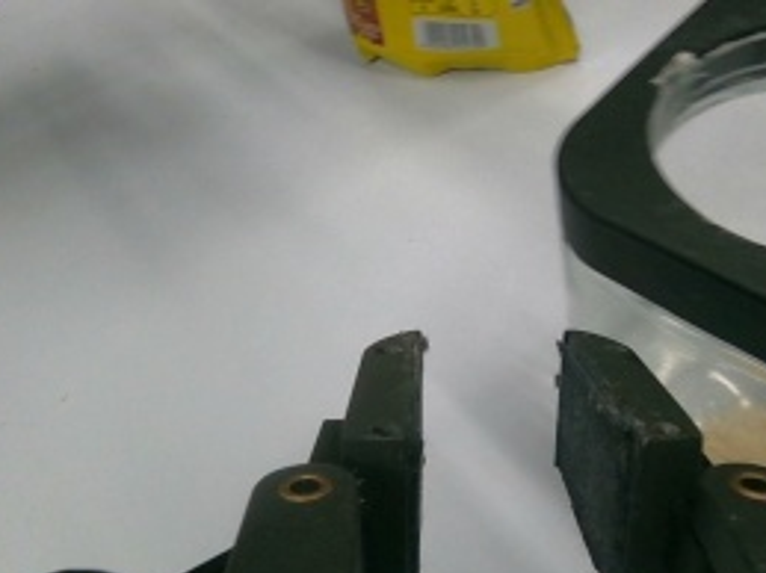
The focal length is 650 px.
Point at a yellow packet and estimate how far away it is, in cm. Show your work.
Pixel: (436, 36)
Edges: (353, 36), (575, 36)
Size in the image = 575 - 353 = 222 px
Actual size ≈ 9.1 cm
Depth = focal length * actual size / size in the image = 650 * 9.1 / 222 = 26.6 cm
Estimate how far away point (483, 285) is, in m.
0.204
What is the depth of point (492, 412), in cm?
18.0
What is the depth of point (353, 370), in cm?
19.7
